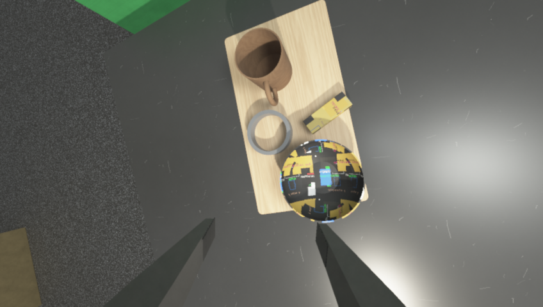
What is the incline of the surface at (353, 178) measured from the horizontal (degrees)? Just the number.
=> 48
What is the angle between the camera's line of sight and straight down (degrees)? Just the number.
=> 17
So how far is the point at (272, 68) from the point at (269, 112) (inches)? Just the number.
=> 4
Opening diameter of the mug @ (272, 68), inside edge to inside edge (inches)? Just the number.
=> 3
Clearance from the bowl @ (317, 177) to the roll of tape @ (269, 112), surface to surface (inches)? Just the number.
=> 1
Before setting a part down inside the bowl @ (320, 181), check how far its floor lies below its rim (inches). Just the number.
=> 2
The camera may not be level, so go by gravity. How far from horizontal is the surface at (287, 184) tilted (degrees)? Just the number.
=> 60
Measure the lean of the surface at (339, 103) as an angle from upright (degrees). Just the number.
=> 90
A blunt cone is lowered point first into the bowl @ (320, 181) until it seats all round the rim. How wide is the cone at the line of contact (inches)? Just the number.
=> 6
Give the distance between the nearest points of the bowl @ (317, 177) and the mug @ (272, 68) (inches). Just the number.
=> 3
